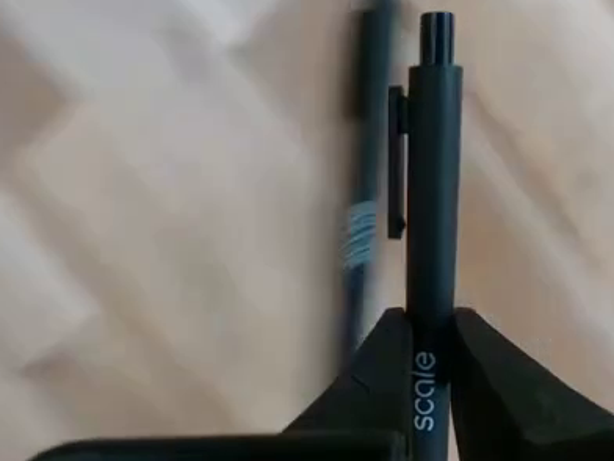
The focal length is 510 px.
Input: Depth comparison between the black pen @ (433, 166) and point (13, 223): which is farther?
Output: point (13, 223)
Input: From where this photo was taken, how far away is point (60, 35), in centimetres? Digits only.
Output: 16.4
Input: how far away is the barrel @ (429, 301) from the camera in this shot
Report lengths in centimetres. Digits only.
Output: 9.5
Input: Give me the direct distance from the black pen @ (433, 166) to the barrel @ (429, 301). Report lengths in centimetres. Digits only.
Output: 2.6
